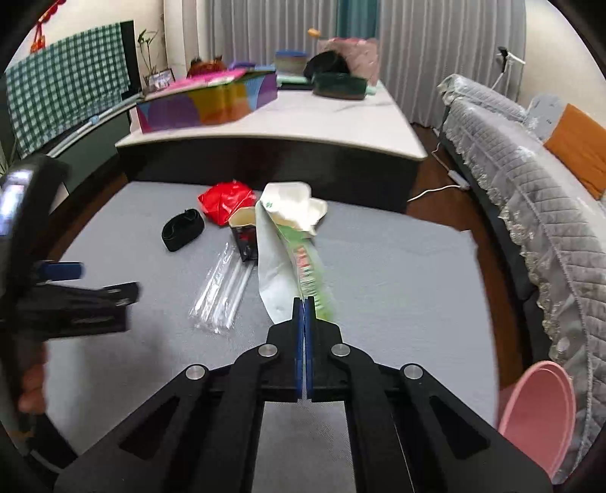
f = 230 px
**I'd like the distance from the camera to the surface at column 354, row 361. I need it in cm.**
7.3 cm

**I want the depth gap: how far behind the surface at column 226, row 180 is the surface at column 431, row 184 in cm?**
62.3 cm

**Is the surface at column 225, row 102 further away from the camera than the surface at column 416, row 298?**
yep

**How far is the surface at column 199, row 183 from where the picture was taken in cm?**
37.7 cm

